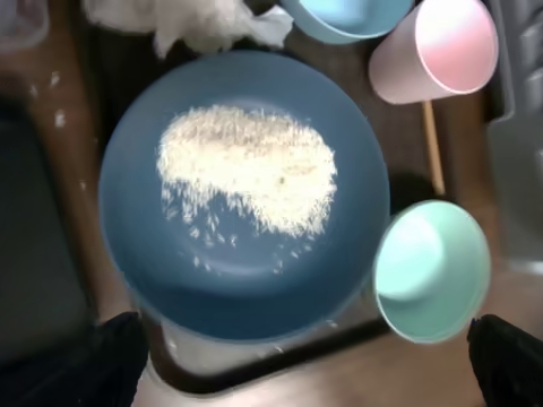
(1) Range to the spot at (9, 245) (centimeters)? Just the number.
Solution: 25.5
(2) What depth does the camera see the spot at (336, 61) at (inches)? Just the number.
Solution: 12.6
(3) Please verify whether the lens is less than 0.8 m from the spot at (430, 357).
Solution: yes
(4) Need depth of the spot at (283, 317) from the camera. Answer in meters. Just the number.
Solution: 0.273
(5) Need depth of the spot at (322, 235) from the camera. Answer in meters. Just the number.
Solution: 0.305
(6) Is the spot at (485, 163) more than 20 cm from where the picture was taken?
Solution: yes
